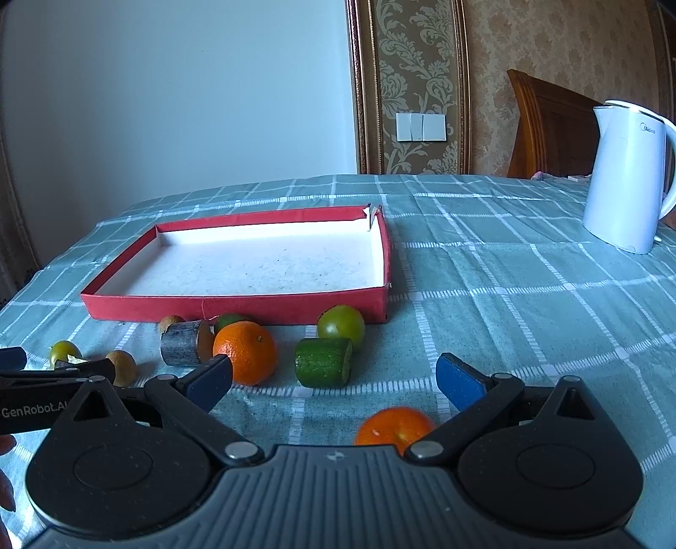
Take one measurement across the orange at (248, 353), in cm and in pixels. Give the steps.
True size ≈ 4.3 cm
Edges: (227, 325), (266, 378)
Size in pixels = √((266 - 227)² + (378 - 325)²) = 66 px
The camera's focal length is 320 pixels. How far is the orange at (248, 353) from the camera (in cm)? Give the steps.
Distance from the camera = focal length × true size / size in pixels = 320 × 4.3 / 66 = 20.8 cm
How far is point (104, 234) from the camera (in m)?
0.532
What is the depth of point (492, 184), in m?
0.609
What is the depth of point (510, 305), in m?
0.260
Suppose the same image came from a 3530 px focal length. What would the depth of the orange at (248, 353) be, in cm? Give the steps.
Distance from the camera = focal length × true size / size in pixels = 3530 × 4.3 / 66 = 230.0 cm
